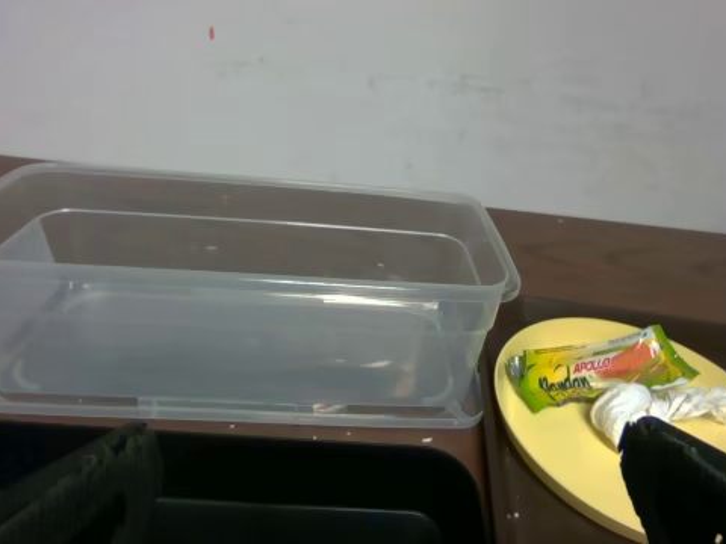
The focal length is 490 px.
Which is closest to the camera between the spot at pixel (451, 157) and the spot at pixel (347, 191)? Reply in plain English.
Closer: the spot at pixel (347, 191)
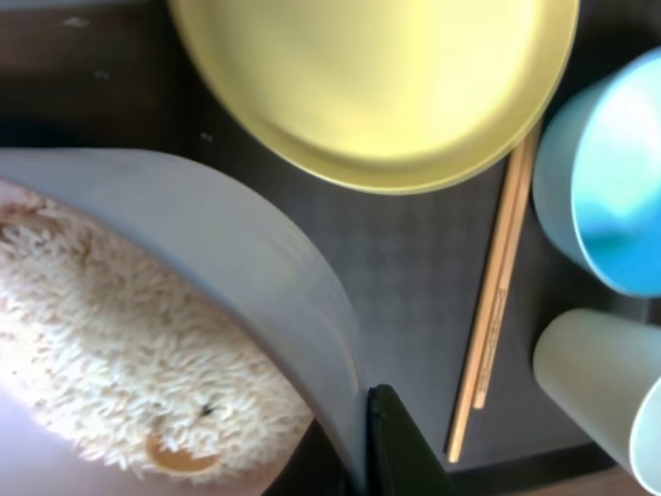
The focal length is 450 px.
Which is closest to the camera between the spot at pixel (649, 172) and the spot at pixel (91, 415)? Reply in plain English.
Closer: the spot at pixel (91, 415)
